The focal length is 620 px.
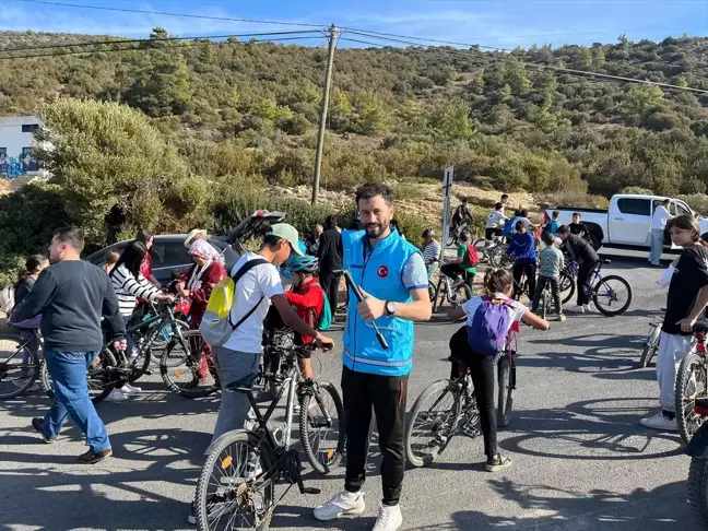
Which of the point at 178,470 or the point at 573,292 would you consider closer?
the point at 178,470

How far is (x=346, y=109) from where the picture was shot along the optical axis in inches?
1937

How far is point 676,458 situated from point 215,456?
3842mm

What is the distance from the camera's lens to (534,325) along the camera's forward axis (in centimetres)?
468

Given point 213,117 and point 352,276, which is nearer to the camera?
point 352,276

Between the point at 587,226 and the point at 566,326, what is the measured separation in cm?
985

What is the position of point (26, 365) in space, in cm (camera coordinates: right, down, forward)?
(-344, 105, 654)

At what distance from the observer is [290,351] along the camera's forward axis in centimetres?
437

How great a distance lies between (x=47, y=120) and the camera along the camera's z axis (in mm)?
16172

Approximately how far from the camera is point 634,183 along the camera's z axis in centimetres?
3005

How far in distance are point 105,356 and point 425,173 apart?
84.3 ft

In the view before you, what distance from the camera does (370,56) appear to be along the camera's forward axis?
7588 centimetres

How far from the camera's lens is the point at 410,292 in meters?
3.60

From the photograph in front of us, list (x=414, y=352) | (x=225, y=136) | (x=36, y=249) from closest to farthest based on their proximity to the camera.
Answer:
(x=414, y=352)
(x=36, y=249)
(x=225, y=136)

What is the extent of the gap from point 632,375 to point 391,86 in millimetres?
60905

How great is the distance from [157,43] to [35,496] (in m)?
63.0

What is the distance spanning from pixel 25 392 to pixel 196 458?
2716 millimetres

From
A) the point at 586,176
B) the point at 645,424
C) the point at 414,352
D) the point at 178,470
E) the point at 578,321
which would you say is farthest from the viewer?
the point at 586,176

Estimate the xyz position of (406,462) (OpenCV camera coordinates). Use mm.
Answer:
(418, 1556, 4902)

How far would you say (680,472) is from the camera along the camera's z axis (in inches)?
190

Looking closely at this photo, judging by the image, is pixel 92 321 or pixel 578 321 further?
pixel 578 321

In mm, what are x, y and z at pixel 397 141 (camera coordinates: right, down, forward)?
(2703, -7766, 38906)

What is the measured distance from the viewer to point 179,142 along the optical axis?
1344 inches
